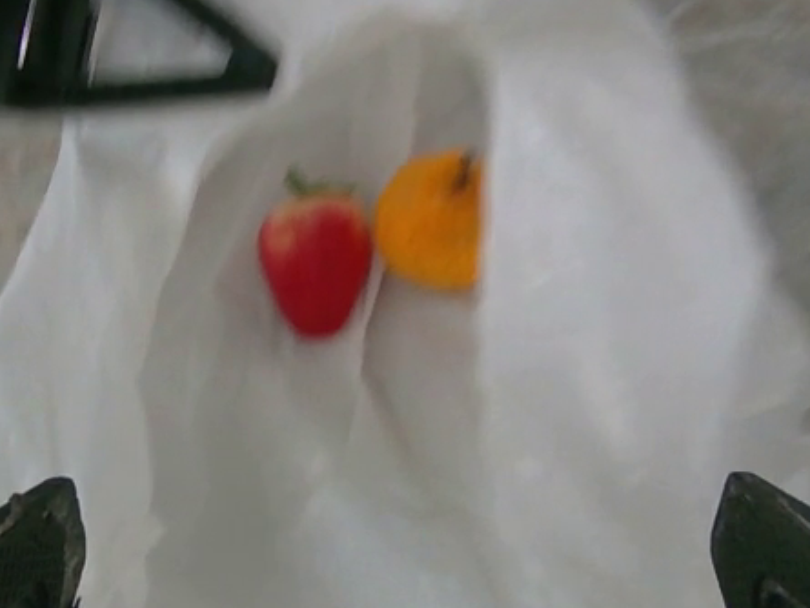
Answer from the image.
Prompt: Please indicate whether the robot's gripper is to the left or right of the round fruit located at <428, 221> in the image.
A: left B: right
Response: A

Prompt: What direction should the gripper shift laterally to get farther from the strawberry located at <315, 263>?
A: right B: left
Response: A

